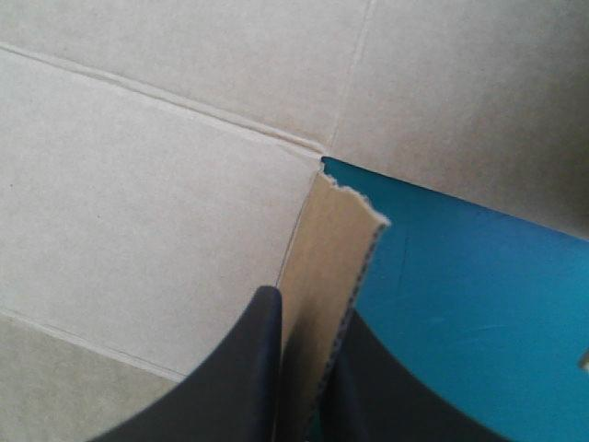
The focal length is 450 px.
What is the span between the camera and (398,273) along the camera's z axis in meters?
0.172

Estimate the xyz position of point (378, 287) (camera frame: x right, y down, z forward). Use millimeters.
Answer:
(33, 34, 175)

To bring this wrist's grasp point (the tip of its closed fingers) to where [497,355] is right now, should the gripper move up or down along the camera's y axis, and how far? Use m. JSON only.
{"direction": "down", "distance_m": 0.027}

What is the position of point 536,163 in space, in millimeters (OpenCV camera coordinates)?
(79, -12, 150)

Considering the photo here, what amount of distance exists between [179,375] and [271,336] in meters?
0.131

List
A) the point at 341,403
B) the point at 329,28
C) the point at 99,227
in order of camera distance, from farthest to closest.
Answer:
1. the point at 99,227
2. the point at 329,28
3. the point at 341,403

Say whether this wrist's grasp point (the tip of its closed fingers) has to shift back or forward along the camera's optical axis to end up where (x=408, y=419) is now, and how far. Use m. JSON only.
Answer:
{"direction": "back", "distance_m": 0.057}

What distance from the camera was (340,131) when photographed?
159 mm

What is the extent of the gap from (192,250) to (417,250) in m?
0.088

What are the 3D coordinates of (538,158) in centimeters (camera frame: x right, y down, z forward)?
(8.0, -1.3, 14.9)

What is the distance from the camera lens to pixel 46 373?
0.724 feet

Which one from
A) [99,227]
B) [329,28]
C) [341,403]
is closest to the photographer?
[341,403]

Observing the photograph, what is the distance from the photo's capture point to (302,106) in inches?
6.24

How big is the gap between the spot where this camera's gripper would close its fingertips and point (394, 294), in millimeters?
64

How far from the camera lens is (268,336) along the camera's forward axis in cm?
9.2

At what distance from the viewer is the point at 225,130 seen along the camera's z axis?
6.56 inches

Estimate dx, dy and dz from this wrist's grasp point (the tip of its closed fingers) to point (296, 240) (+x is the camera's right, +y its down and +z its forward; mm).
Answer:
(0, -17, 49)

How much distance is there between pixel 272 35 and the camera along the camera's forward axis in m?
0.153

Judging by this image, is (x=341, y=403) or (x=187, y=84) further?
(x=187, y=84)

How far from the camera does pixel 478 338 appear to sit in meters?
0.174

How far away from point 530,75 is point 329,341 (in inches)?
4.37

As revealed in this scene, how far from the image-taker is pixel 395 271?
0.171 m

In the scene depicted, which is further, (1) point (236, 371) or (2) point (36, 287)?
(2) point (36, 287)

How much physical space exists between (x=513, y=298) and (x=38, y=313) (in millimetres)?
202
